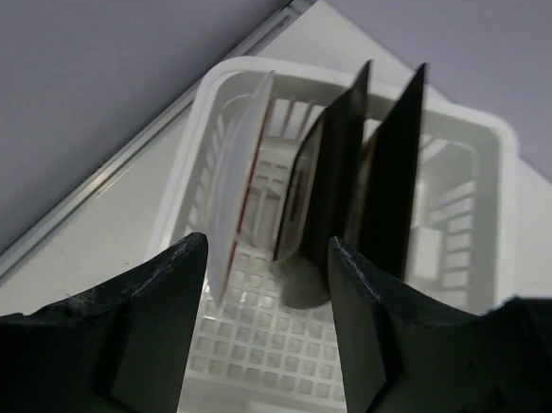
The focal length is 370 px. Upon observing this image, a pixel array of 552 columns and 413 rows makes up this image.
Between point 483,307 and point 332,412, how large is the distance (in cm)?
19.1

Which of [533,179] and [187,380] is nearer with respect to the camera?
[187,380]

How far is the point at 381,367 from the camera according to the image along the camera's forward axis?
0.072m

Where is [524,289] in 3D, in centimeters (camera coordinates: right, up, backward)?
(32.4, -10.9, -47.8)

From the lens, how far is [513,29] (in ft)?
1.350

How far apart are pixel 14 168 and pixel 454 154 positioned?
0.463 m

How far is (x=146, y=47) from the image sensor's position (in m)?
0.403

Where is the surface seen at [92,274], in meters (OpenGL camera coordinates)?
(-0.205, -0.076, -0.417)

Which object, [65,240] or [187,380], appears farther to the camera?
[65,240]

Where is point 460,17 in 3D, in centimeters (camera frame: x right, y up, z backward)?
(22.5, 23.0, -44.2)

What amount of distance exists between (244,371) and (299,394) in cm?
6.4

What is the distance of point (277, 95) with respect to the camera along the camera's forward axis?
37.0 cm

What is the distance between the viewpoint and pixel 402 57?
541 mm

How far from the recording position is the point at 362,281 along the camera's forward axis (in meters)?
0.096

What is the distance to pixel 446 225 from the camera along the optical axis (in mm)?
423

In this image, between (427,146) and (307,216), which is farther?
(427,146)

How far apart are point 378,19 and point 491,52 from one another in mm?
160

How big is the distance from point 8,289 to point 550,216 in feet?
2.256

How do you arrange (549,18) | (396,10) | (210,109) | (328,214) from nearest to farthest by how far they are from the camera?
1. (328,214)
2. (210,109)
3. (549,18)
4. (396,10)

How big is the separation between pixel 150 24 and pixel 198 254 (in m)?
0.335

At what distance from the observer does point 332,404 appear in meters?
0.399

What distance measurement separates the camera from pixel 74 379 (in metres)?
0.060

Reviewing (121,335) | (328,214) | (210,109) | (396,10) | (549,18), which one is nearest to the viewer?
(121,335)
